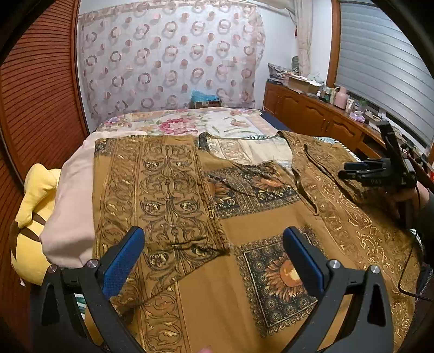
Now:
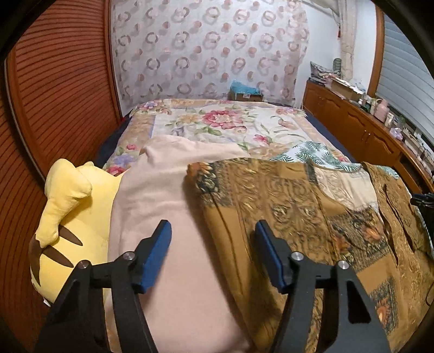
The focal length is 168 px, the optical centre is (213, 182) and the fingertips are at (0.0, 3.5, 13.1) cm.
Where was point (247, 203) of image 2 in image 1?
[121, 155]
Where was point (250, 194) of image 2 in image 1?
[126, 152]
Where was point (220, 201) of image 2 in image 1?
[102, 153]
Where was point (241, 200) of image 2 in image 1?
[117, 153]
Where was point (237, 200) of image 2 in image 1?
[114, 154]
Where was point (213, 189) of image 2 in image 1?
[101, 148]
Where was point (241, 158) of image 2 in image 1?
[132, 135]
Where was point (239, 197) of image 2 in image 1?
[117, 152]
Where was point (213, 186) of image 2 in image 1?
[101, 147]
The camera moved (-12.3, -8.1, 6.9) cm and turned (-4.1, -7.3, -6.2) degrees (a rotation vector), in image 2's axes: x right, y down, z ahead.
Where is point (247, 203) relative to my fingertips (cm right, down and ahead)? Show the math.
Same point in image 1: (121, 155)
Lens distortion: too large to triangulate
Depth ≈ 14.4 cm
Right of the camera = (x - centre x) · depth / focal length = (247 - 213) · 14.4 / 168 = 2.9 cm
Down from the camera = (y - centre y) · depth / focal length = (203 - 182) · 14.4 / 168 = 1.8 cm
From the fingertips = (right, down, depth) - fingertips = (2.9, 1.8, 14.4) - (0.0, 3.5, 13.1) = (2.9, -1.7, 1.3) cm
Between the fingers? no
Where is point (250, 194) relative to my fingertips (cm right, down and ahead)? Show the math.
Same point in image 1: (126, 152)
Lens distortion: too large to triangulate
Depth ≈ 15.4 cm
Right of the camera = (x - centre x) · depth / focal length = (250 - 213) · 15.4 / 168 = 3.4 cm
Down from the camera = (y - centre y) · depth / focal length = (194 - 182) · 15.4 / 168 = 1.1 cm
From the fingertips = (right, down, depth) - fingertips = (3.4, 1.1, 15.4) - (0.0, 3.5, 13.1) = (3.4, -2.4, 2.3) cm
Between the fingers? no
